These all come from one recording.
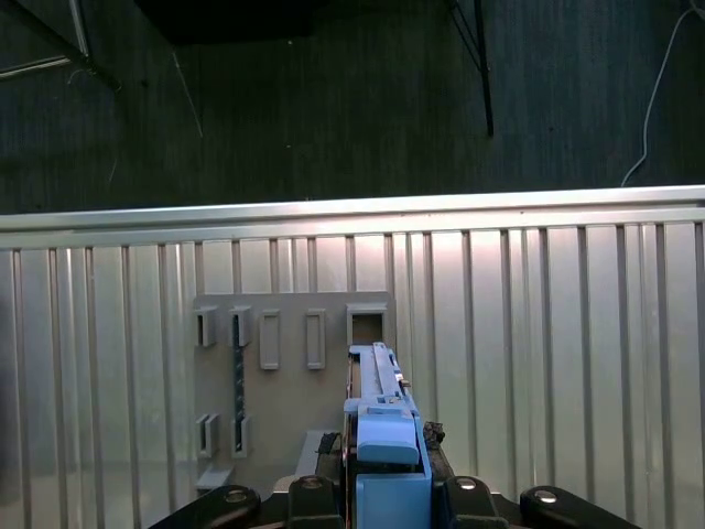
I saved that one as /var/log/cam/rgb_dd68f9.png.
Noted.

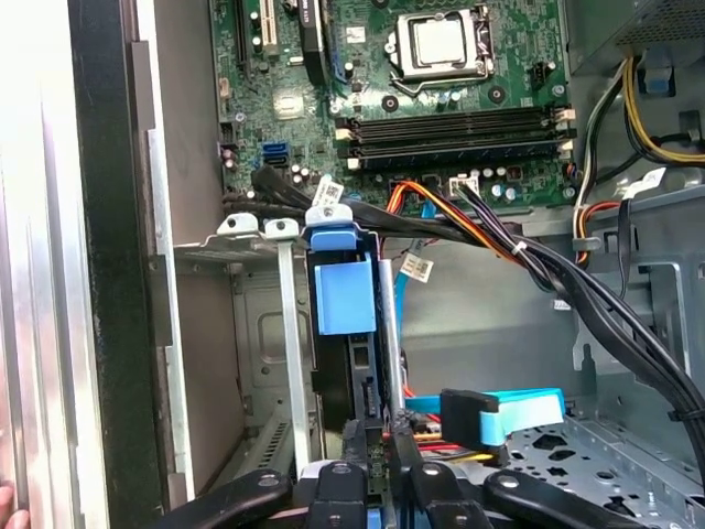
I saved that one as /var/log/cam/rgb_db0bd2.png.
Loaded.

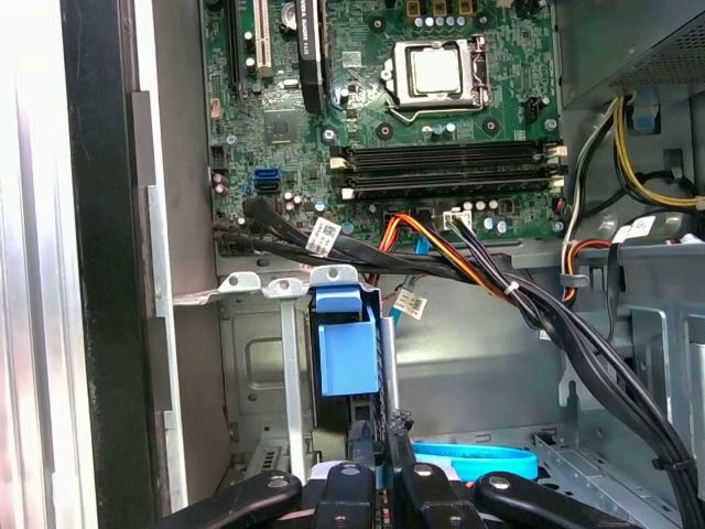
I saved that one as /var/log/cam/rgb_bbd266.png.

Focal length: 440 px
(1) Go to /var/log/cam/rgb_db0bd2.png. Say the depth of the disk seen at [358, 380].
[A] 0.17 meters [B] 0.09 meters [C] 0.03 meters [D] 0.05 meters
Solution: A
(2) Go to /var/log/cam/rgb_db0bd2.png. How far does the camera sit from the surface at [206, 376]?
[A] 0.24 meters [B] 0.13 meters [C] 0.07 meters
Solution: A
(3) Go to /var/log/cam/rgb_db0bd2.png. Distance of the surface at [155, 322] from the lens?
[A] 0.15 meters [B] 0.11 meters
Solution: A
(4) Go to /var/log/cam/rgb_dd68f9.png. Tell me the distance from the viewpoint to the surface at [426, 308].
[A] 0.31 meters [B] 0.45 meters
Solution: B
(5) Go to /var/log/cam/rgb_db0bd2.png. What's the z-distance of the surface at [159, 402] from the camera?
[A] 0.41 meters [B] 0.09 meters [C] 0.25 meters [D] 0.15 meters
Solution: D
